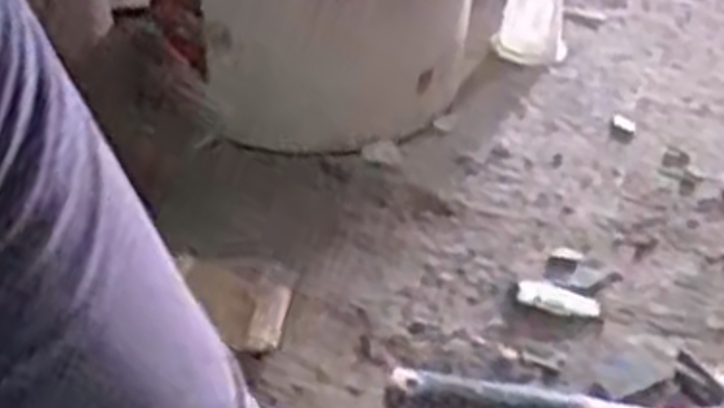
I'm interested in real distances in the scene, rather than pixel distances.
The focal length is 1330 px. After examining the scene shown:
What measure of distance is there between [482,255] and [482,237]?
0.86 inches

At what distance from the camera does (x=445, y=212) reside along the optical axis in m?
1.06

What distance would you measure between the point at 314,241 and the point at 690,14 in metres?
0.55

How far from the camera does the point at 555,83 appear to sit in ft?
4.00

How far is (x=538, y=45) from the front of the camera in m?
1.23

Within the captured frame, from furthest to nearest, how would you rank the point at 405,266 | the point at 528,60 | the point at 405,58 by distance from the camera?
the point at 528,60
the point at 405,58
the point at 405,266

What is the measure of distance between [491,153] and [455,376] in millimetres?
297

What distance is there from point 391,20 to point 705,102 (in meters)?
0.33

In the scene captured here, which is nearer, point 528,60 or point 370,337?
point 370,337

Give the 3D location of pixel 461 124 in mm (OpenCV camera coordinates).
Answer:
(87, -70, 1165)

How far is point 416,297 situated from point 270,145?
189 mm

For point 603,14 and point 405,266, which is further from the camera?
point 603,14

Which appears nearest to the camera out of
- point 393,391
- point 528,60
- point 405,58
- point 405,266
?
point 393,391

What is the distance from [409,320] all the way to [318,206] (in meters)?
0.15

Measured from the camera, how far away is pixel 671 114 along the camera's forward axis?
46.81 inches

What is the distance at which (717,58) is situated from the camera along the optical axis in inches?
50.83

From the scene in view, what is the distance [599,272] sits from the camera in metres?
0.99

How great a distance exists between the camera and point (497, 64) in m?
1.27

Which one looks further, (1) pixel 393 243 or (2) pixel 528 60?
(2) pixel 528 60

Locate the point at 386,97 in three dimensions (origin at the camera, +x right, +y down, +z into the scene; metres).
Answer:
(0.021, -0.090, 1.127)

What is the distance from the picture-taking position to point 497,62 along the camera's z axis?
1276 mm

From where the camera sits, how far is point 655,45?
51.86 inches

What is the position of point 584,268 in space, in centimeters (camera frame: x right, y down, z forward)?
(16.8, 4.9, 99.6)
